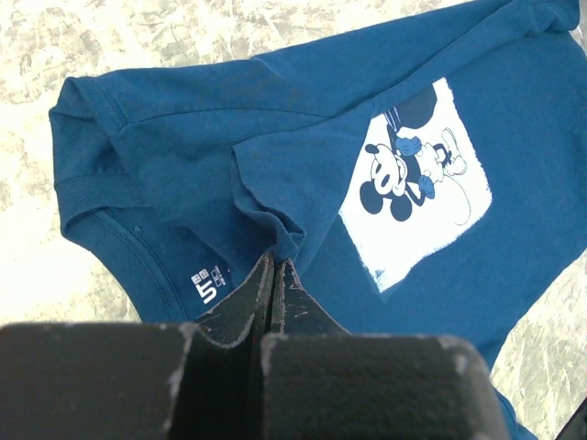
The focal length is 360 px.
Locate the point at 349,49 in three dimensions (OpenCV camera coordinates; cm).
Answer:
(4.9, -14.9, 30.6)

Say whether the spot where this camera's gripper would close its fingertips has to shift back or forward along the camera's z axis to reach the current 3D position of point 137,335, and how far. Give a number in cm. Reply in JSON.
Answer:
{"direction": "back", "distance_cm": 11.6}

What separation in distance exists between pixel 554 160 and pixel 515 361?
24.5 cm

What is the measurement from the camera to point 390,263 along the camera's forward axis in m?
0.31

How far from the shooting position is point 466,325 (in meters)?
0.34

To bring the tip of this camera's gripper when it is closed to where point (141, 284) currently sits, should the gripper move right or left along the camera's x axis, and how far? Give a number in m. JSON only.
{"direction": "left", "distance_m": 0.088}

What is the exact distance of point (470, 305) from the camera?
0.35 metres

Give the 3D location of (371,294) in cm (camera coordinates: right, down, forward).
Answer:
(6.6, 6.0, 30.0)

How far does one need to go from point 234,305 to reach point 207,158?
162mm

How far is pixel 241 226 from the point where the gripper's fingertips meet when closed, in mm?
85

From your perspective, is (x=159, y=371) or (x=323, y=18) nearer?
(x=159, y=371)

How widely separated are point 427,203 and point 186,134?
0.23m

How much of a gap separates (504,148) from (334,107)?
0.756 feet

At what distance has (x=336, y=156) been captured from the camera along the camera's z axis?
261mm

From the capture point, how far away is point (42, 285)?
208 millimetres

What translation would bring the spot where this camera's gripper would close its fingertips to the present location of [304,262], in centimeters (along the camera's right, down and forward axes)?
(1.4, 0.9, 8.8)

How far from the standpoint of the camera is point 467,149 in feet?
1.21

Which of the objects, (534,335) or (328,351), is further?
(534,335)

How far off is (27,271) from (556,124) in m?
0.56

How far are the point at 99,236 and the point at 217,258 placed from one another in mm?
73

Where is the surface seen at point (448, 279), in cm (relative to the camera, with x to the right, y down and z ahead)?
(14.7, 5.4, 33.8)

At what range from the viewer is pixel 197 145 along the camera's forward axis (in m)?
0.23

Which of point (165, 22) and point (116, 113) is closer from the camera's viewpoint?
point (116, 113)

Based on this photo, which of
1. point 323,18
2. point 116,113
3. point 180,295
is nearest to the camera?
point 116,113

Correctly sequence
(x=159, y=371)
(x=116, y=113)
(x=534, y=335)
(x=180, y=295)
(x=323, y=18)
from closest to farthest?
(x=159, y=371) < (x=116, y=113) < (x=180, y=295) < (x=323, y=18) < (x=534, y=335)

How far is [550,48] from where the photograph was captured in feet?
1.48

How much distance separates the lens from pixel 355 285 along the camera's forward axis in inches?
11.58
